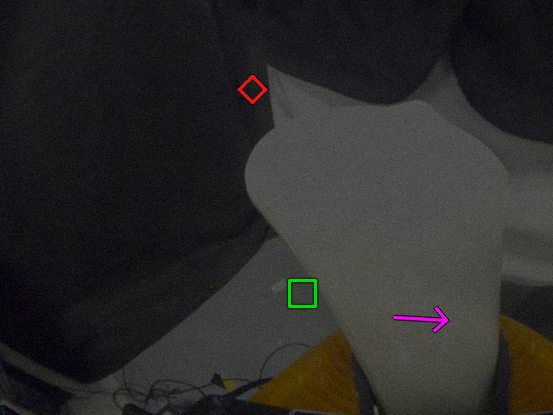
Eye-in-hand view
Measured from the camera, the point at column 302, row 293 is 116.4 centimetres away.
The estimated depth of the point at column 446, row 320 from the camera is 9.9 centimetres.
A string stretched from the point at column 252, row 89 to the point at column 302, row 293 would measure 71.7 centimetres.
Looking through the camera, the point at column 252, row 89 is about 93.9 centimetres away.
